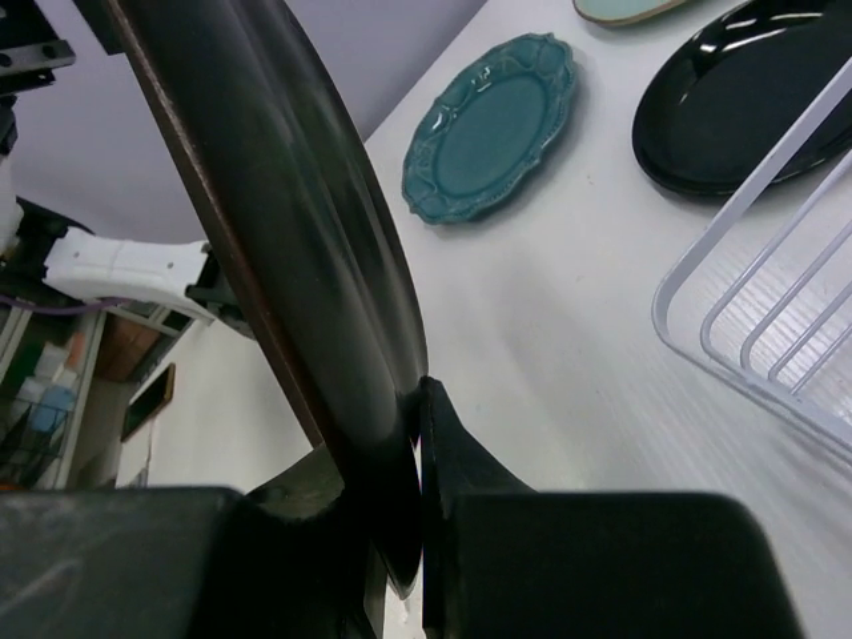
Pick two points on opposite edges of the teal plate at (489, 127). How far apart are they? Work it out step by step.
Physical size ≈ 19.7 cm
Edges: (417, 212), (563, 43)
Size in the image = √((563 - 417)² + (212 - 43)²) = 223 px
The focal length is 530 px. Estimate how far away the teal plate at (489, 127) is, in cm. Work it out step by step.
Depth = focal length · physical size / size in the image = 530 · 19.7 / 223 = 46.8 cm
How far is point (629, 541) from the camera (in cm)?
3.2
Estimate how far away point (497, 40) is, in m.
0.577
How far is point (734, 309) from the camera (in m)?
0.288
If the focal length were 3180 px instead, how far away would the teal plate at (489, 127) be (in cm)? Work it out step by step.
Depth = focal length · physical size / size in the image = 3180 · 19.7 / 223 = 280.9 cm
